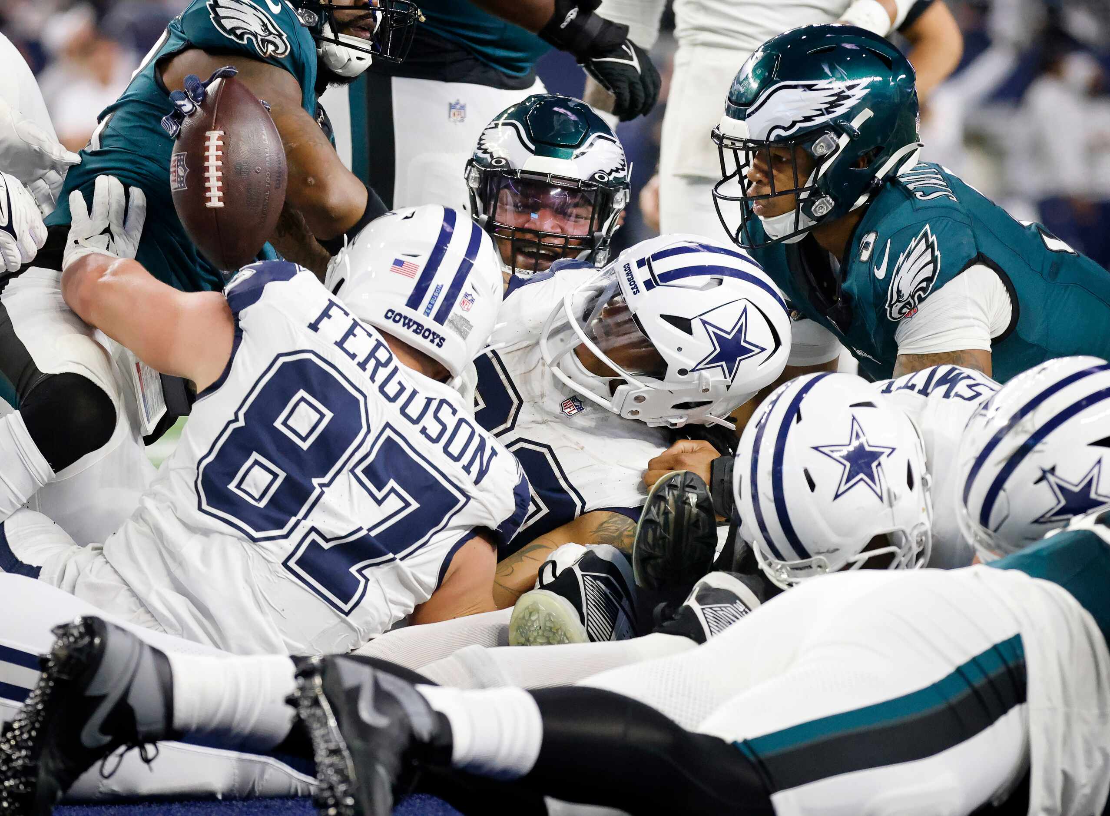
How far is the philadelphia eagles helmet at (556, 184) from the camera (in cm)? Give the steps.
Endpoints: (541, 94), (541, 271)
Real size ≈ 27.0 cm
Apparent size = 271 - 94 = 177 px
Focal length ≈ 9190 px
Distance from the camera = focal length × real size / apparent size = 9190 × 27.0 / 177 = 1401.9 cm
